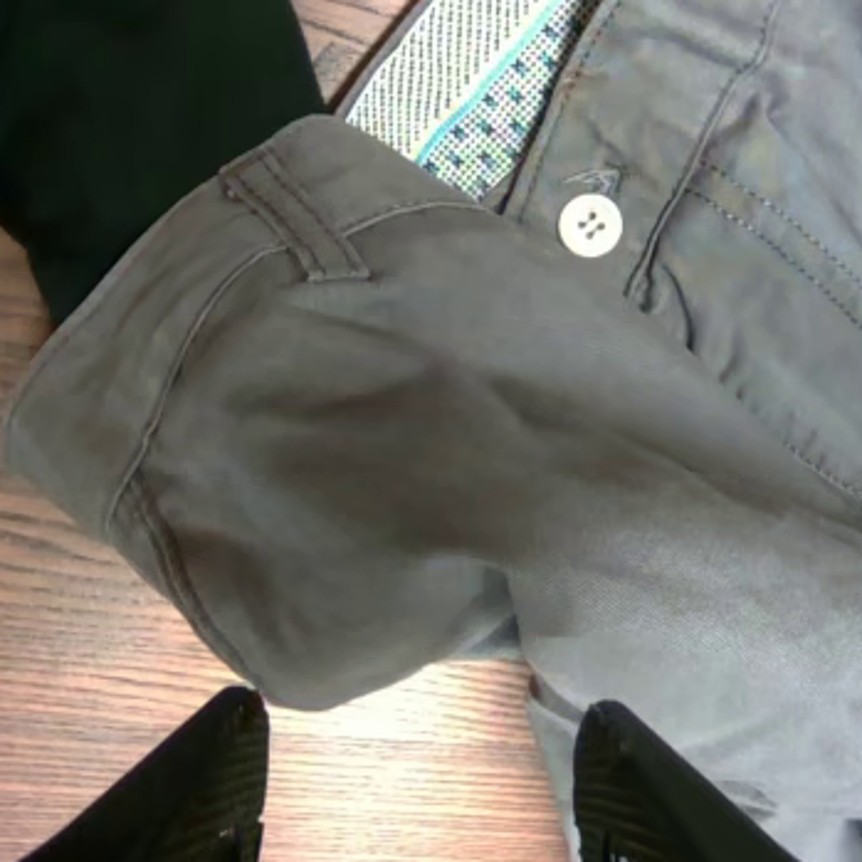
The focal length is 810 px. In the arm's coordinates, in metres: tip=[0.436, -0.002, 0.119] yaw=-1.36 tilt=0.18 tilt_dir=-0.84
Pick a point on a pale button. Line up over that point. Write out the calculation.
Pale button: at (591, 218)
Spot straight below the gripper: (397, 624)
Error right in the image ≈ 0.061 m
Error up in the image ≈ 0.048 m
Image right, in the arm's axes = (cos(yaw), sin(yaw)) = (cos(-1.36), sin(-1.36)) = (0.209, -0.978)
Image up, in the arm's axes = (-sin(yaw), cos(yaw)) = (0.978, 0.209)
Move = error right × image right + error up × image up = 0.061 × (0.209, -0.978) + 0.048 × (0.978, 0.209) = (0.060, -0.050) m
Goal = tip + move = (0.436, -0.002) + (0.060, -0.050) = (0.496, -0.052) m
Length of the move = √(0.060² + (-0.050)²) = 0.078 m
Already lined up (within 0.02 m)? 0.078 ≥ 0.02, so no
